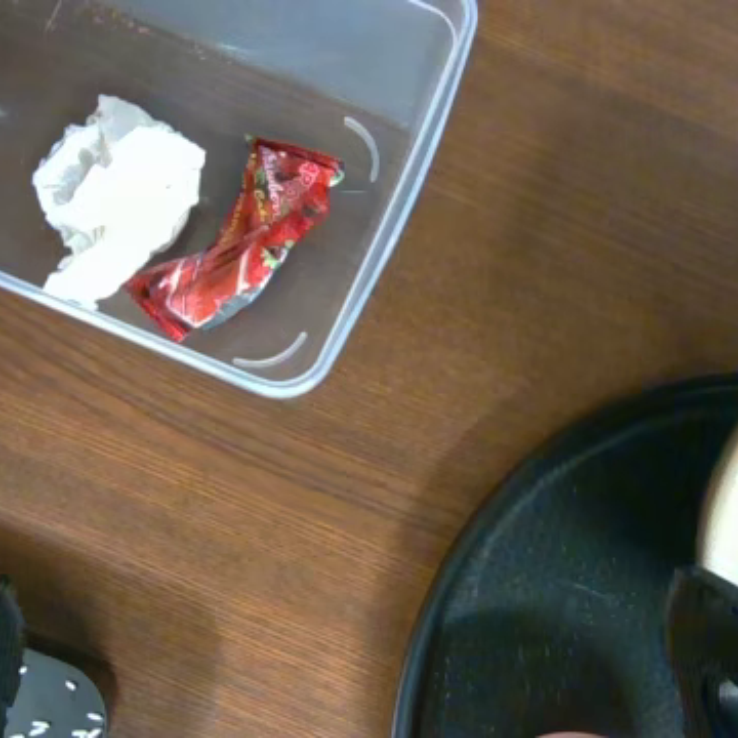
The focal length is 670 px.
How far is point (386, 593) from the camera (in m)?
0.314
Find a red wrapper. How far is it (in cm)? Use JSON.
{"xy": [193, 290], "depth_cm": 29.9}
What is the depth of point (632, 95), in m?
0.370
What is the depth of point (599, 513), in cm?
32.0
